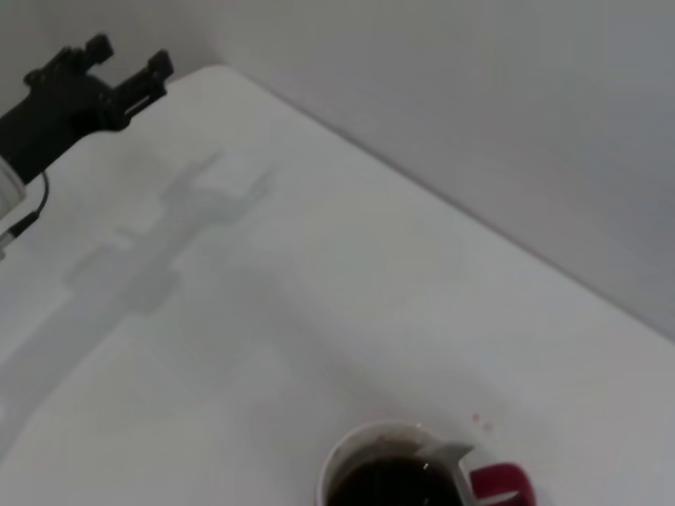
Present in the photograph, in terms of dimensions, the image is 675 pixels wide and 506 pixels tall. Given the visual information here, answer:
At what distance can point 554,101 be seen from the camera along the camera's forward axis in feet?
1.309

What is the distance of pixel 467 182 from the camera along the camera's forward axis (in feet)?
1.715

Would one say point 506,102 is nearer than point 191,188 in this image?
Yes

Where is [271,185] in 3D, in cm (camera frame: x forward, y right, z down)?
(62.2, -7.1, -6.8)

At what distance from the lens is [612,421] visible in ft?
1.410

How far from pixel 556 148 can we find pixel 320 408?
238mm

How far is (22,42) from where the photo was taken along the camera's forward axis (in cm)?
87.6

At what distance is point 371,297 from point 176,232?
196 millimetres

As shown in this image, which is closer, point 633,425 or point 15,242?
point 633,425

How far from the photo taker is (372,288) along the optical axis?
1.713 feet

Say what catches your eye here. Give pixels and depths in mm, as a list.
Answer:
- cup [422,468]: 371 mm

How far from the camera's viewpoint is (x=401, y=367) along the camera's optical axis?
46.8 cm

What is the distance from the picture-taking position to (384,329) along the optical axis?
0.493m

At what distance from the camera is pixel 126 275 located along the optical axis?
55.1cm

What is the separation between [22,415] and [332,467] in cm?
25.3

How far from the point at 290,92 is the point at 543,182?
311 mm

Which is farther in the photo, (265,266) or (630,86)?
(265,266)

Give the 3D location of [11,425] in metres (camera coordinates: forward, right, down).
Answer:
(0.460, -0.238, 0.122)
